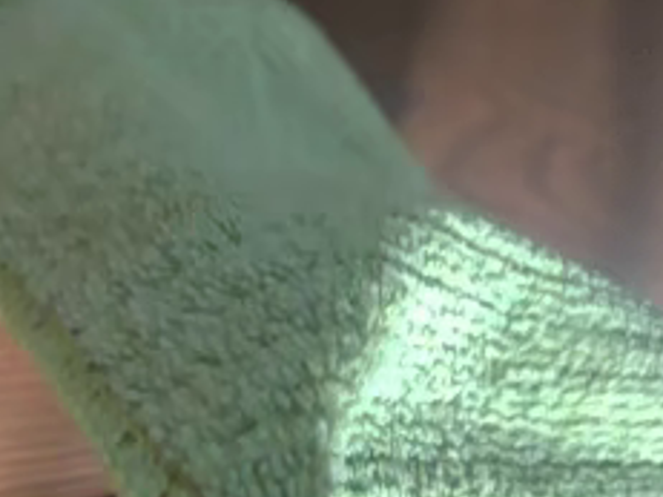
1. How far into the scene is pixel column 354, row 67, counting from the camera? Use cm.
41.5 cm
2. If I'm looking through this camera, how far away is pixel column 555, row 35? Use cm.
53.7 cm
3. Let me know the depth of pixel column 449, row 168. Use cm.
50.6 cm
